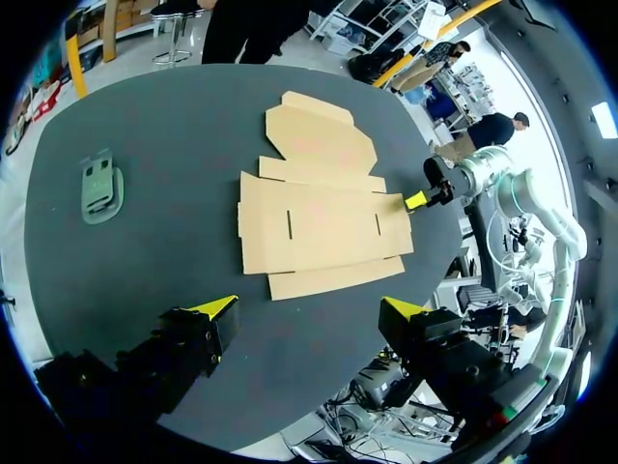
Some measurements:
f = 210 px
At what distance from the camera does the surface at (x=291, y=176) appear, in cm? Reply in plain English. The surface at (x=291, y=176) has a depth from the camera of 32.0 centimeters.
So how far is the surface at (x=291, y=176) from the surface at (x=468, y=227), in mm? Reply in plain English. The direct distance between the surface at (x=291, y=176) and the surface at (x=468, y=227) works out to 1435 millimeters.
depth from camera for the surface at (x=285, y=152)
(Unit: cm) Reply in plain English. The estimated depth of the surface at (x=285, y=152) from the camera is 32.7 centimeters.
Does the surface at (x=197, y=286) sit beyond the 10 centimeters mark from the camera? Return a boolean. True
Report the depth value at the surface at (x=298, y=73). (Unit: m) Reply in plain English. Seen from the camera, the surface at (x=298, y=73) lies at a depth of 0.411 meters.
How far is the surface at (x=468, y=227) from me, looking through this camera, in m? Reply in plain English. Looking through the camera, the surface at (x=468, y=227) is about 1.148 meters away.
